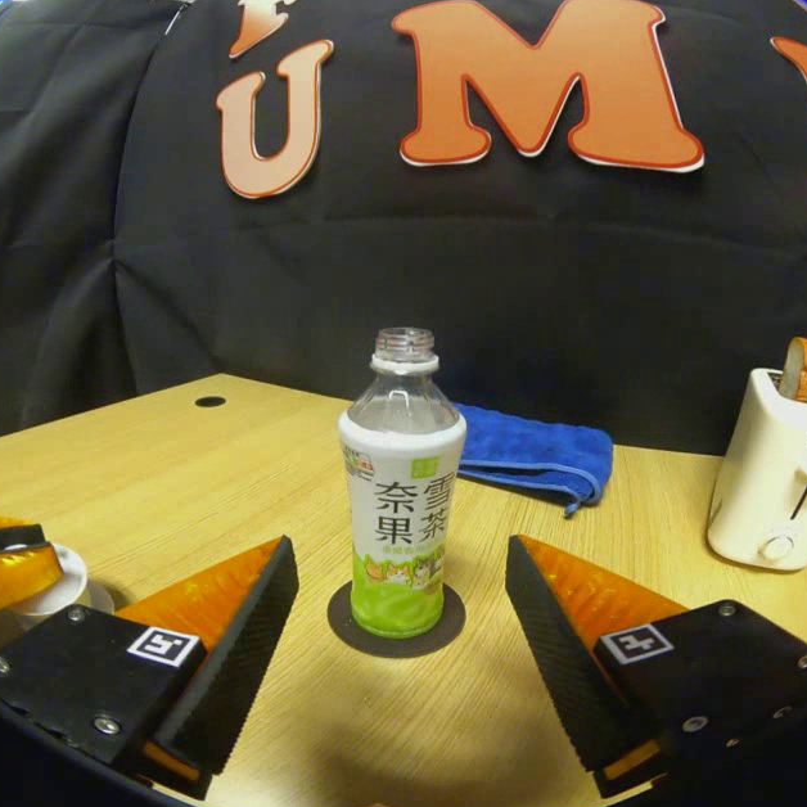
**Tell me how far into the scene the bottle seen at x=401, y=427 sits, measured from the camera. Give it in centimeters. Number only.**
15.4

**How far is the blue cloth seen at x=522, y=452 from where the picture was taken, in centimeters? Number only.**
39.0

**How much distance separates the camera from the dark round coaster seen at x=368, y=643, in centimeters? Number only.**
20.0

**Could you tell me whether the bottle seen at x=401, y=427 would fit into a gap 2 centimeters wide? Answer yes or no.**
no

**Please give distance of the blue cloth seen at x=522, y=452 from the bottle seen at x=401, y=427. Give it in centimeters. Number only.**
27.5

